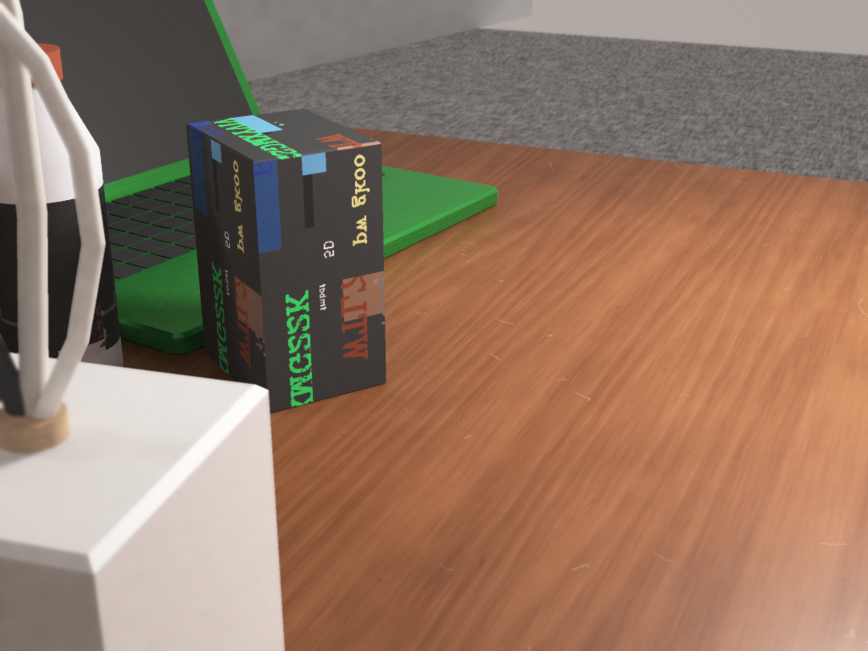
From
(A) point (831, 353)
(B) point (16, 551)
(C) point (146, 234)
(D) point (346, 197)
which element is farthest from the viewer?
(C) point (146, 234)

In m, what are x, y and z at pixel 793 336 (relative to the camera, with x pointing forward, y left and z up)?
(0.617, -0.182, -0.006)

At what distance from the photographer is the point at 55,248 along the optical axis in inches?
21.03

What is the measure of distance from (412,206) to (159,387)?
0.540 metres

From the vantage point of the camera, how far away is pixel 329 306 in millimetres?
536

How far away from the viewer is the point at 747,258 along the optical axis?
72.3cm

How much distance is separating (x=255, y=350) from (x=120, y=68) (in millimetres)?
371

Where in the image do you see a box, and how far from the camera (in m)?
[290, 253], 0.517 m

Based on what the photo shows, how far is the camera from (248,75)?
13.634 feet

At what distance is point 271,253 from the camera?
51.2cm

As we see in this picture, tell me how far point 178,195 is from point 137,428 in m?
0.587

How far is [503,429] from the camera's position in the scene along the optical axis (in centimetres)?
52.6

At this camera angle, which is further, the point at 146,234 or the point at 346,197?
the point at 146,234

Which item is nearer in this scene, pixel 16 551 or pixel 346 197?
pixel 16 551

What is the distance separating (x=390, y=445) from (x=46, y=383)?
0.963 ft

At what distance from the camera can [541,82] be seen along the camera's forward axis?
13.548 ft

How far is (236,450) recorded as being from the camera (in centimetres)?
23.9

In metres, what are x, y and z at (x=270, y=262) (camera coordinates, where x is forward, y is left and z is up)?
(0.514, 0.069, 0.027)
